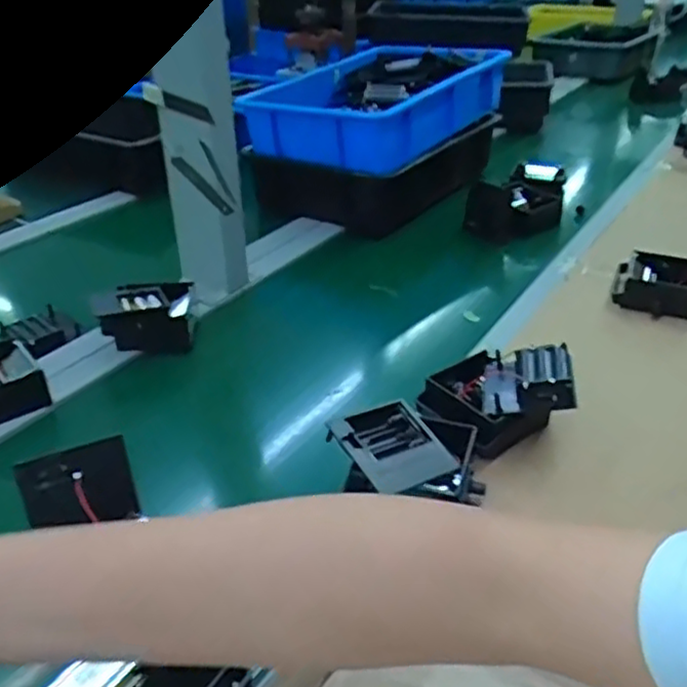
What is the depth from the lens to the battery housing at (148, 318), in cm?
79.1
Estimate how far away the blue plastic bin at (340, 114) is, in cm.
115.2
